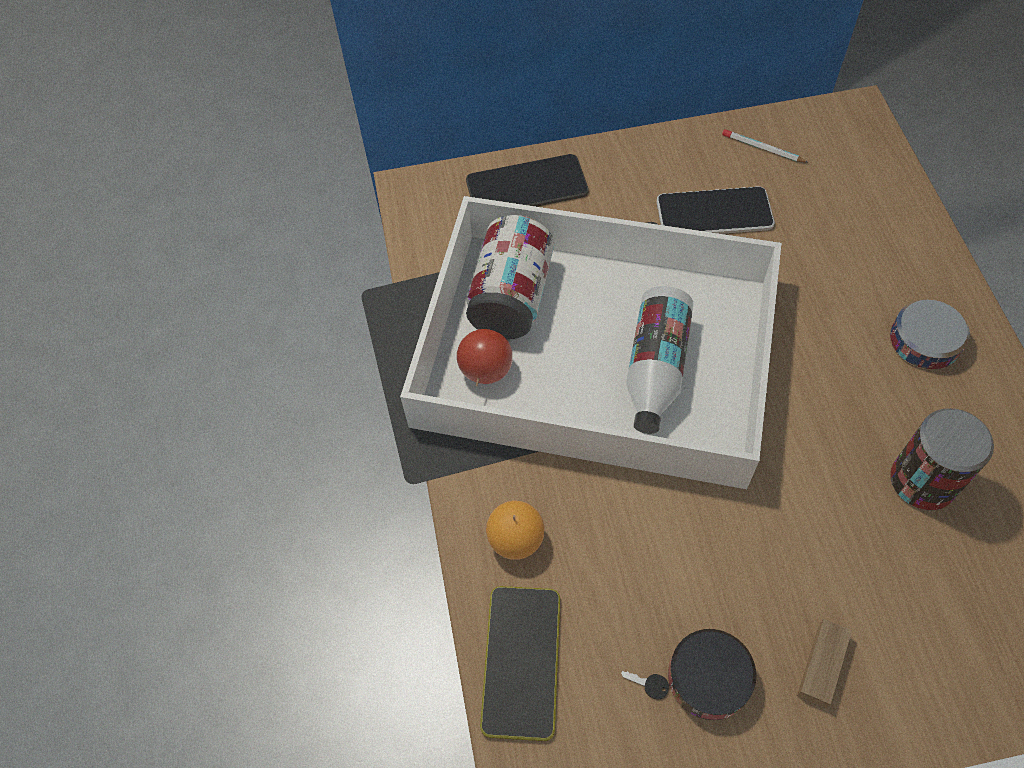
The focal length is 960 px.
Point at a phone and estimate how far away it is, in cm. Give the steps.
Position in the image: (531, 182)
Endpoints: (470, 196), (583, 174)
Size in the image = √((583 − 470)² + (196 − 174)²) = 115 px
True size ≈ 16.1 cm
Depth = focal length × true size / size in the image = 960 × 16.1 / 115 = 134.4 cm
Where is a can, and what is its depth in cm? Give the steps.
Position in the image: (941, 458)
Endpoints: (904, 499), (976, 417)
Size in the image = √((976 − 904)² + (499 − 417)²) = 109 px
True size ≈ 12.1 cm
Depth = focal length × true size / size in the image = 960 × 12.1 / 109 = 106.6 cm
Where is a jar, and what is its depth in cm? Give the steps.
Position in the image: (510, 276)
Endpoints: (495, 330), (527, 217)
Size in the image = √((527 − 495)² + (330 − 217)²) = 117 px
True size ≈ 14.5 cm
Depth = focal length × true size / size in the image = 960 × 14.5 / 117 = 119.0 cm
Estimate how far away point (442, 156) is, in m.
1.525
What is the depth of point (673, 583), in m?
1.044
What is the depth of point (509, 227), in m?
1.183
